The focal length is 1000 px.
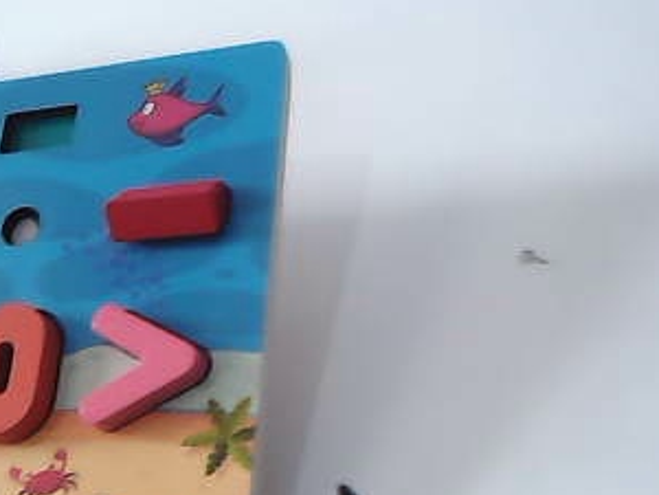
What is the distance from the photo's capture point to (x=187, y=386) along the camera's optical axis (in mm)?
235

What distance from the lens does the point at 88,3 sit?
46.0cm

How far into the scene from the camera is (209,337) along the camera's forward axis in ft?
0.793

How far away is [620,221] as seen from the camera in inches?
10.91

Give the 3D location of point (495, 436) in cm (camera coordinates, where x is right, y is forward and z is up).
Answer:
(4.0, 23.9, -4.5)

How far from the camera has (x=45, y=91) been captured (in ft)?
0.964

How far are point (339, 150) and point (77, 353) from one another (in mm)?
122

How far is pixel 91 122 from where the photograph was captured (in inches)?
11.15

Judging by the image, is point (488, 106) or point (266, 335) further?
point (488, 106)

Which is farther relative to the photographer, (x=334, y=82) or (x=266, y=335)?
(x=334, y=82)

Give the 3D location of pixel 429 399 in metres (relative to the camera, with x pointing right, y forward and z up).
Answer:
(0.025, 0.252, -0.038)

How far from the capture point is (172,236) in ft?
0.844

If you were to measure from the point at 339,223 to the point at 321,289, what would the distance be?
2.7 cm

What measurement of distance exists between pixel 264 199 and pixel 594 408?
95 millimetres

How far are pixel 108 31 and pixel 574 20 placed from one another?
0.654 ft

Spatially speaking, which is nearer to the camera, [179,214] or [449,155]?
[179,214]

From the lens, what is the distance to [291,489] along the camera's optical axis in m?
0.244

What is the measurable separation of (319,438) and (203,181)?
7.2cm

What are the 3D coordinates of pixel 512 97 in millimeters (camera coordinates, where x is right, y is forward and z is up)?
(58, 326, 47)

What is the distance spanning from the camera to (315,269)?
29.8 cm

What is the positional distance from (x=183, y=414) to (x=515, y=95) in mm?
158
